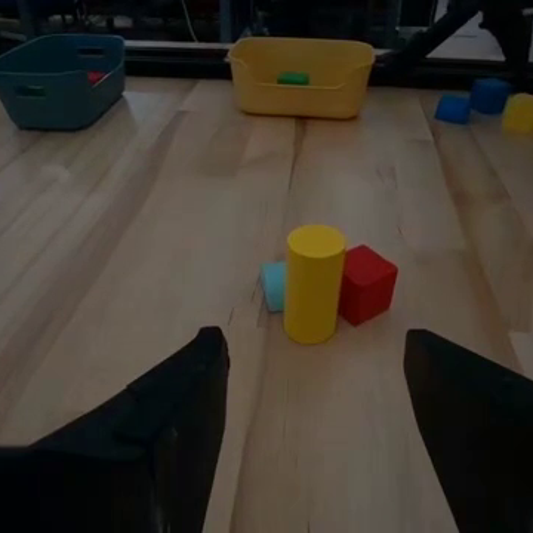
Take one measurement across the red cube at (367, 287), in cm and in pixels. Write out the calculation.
Real size ≈ 4.0 cm
Edge pixels: (363, 321), (373, 251)
Apparent size = √((373 − 363)² + (321 − 251)²) = 71 px
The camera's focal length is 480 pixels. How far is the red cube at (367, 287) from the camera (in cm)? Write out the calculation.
Distance = focal length × real size / apparent size = 480 × 4.0 / 71 = 27.0 cm
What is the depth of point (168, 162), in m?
0.432
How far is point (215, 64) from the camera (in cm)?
61.7
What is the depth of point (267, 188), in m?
0.397
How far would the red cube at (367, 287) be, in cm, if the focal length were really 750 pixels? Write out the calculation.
Distance = focal length × real size / apparent size = 750 × 4.0 / 71 = 42.3 cm
